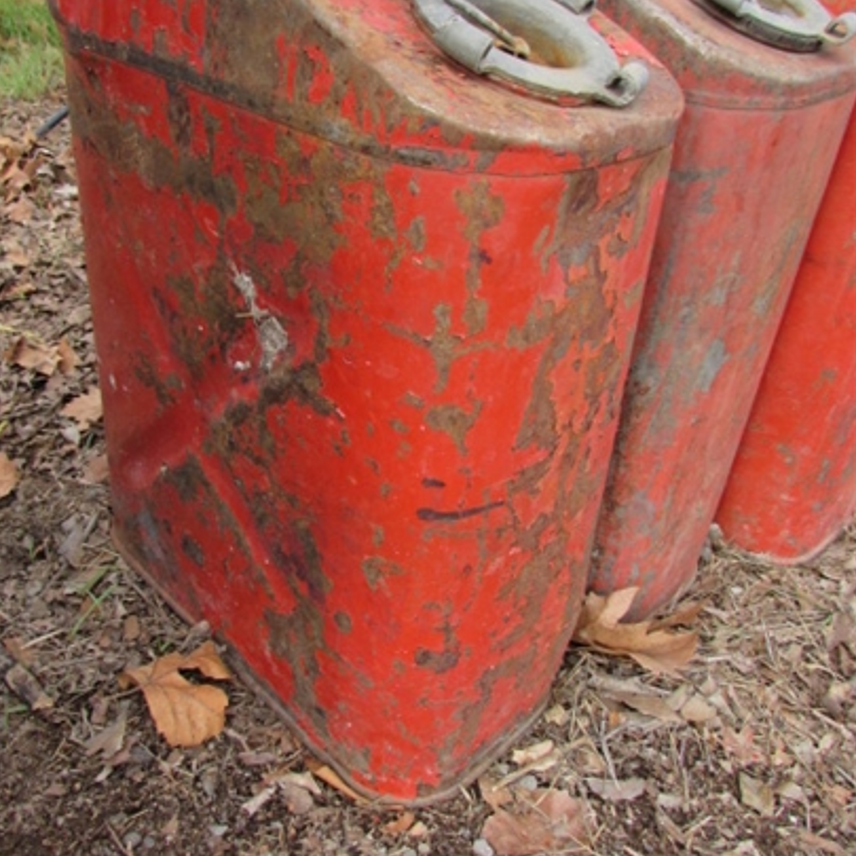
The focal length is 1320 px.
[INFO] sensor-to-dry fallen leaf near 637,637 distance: 805 millimeters.
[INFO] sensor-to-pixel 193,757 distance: 734 millimeters.
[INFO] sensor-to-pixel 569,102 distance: 558 millimeters.
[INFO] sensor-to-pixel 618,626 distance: 804 millimeters.
